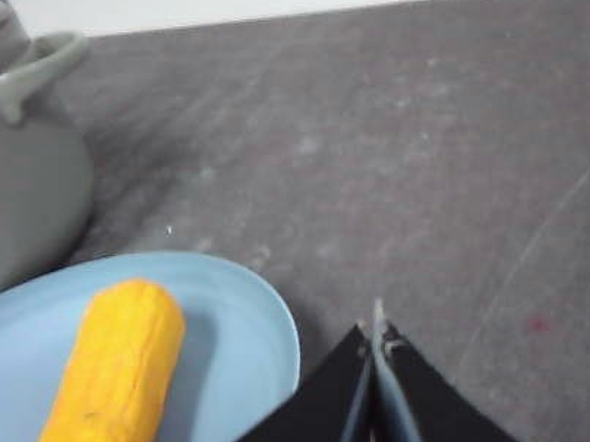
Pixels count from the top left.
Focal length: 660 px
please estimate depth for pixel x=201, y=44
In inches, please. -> 29.7 in
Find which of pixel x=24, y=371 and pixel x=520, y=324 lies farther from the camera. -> Pixel x=24, y=371
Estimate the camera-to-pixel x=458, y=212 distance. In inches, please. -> 14.8 in
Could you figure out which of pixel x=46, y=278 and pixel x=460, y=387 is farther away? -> Pixel x=46, y=278
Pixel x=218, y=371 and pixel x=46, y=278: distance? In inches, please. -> 4.5 in
